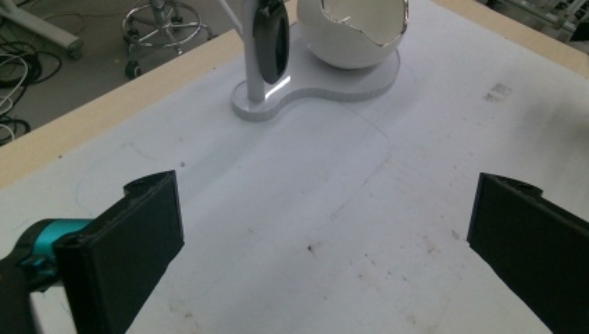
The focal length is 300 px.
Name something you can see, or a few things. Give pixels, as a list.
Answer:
- bowl (361,31)

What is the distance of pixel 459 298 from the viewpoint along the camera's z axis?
26.3cm

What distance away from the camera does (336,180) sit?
31.8cm

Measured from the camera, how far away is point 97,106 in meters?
0.367

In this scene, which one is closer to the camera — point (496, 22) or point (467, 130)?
point (467, 130)

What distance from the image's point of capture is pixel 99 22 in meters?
1.409

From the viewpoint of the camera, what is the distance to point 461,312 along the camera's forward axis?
0.258m

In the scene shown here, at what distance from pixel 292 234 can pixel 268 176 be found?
0.067 metres

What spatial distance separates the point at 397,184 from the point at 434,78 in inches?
7.57

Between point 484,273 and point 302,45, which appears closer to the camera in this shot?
point 484,273

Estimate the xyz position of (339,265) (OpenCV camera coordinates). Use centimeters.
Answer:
(4.0, 8.8, 27.1)

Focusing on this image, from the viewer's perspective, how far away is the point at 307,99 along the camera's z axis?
0.376 m

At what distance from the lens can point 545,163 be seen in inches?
14.01

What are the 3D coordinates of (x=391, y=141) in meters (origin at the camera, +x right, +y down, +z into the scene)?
(0.113, -0.030, 0.353)

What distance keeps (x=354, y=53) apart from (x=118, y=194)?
0.943 ft

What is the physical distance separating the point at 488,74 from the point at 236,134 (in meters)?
0.374

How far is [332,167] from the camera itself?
326mm

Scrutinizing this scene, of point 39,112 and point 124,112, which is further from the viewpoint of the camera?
point 39,112
